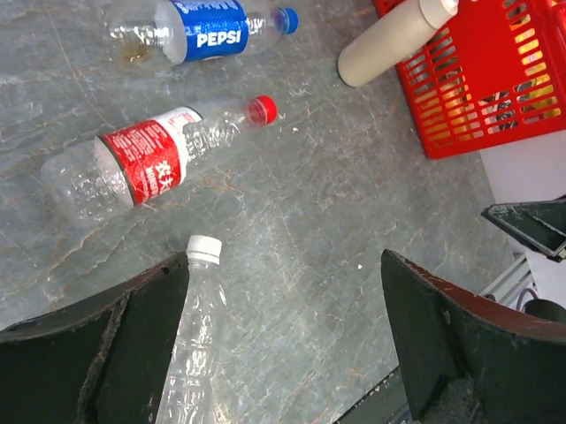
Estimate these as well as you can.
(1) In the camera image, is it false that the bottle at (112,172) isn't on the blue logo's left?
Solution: yes
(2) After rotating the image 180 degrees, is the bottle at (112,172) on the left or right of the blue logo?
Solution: right
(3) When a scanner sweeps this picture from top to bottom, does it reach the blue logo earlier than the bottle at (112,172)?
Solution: yes
